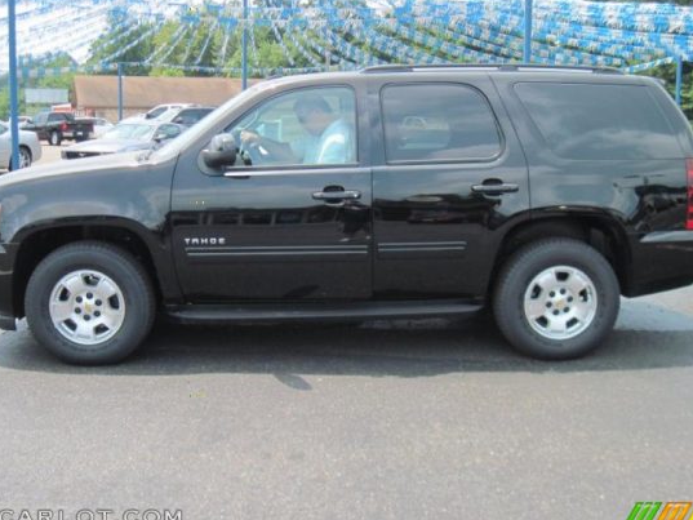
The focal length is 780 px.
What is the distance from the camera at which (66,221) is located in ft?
16.0

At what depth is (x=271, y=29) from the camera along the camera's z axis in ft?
72.0

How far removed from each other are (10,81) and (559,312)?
13408 millimetres

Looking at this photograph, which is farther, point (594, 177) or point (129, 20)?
point (129, 20)

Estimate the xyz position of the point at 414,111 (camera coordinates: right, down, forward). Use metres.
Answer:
(0.45, -0.98, 5.12)

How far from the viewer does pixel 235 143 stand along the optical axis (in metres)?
4.88

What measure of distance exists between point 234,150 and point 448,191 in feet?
4.54

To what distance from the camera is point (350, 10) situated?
58.6 ft

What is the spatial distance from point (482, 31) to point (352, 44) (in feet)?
21.8

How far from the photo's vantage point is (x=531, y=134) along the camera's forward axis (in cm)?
515

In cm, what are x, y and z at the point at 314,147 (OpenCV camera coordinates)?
(-21, -74, 509)

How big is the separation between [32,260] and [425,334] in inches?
112

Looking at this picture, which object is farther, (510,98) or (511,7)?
(511,7)

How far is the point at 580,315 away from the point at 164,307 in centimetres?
276

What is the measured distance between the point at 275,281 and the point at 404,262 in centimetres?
84

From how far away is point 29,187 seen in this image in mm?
4917

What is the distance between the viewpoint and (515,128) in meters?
5.14

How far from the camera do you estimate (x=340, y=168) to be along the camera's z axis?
498 cm

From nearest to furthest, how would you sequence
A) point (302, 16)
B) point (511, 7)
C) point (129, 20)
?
1. point (511, 7)
2. point (302, 16)
3. point (129, 20)

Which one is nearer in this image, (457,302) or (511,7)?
(457,302)

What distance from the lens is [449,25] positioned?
17.3 m

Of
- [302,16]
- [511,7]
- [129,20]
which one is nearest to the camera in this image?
[511,7]

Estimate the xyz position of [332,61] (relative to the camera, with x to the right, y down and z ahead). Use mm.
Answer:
(-445, -6240, 24365)
